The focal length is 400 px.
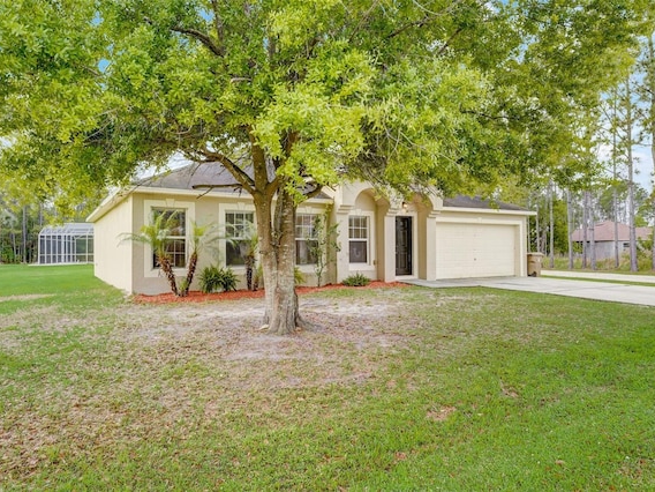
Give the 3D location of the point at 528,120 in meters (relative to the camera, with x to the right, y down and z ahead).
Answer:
(3.37, -2.10, 6.79)

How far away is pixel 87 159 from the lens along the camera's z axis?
5.27 m

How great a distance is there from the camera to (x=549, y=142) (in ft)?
21.9

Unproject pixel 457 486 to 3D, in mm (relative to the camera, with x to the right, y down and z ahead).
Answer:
(881, 1632, 2749)

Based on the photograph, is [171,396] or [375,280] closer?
[171,396]

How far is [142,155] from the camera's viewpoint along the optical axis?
5778mm

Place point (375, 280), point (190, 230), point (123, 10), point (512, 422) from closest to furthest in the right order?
1. point (512, 422)
2. point (123, 10)
3. point (190, 230)
4. point (375, 280)

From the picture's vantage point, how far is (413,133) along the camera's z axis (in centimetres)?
426

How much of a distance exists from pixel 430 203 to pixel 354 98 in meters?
10.8

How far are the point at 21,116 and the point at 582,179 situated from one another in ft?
28.0

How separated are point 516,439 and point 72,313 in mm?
9053

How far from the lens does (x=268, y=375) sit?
4809 mm

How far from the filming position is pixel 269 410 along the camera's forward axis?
389cm

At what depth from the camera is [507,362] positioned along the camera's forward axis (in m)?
5.30

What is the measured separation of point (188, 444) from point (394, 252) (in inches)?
478

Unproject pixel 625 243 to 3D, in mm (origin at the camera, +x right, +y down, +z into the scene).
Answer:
(26987, -267, 36748)

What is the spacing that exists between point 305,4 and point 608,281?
51.3 ft

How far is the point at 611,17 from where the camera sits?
5.90 m

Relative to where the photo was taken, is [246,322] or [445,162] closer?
[445,162]

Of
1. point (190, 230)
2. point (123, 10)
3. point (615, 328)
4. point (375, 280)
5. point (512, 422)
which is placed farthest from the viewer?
point (375, 280)

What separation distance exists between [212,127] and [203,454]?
414 cm

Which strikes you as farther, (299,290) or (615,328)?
(299,290)

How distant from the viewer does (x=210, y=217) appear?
12.3 metres
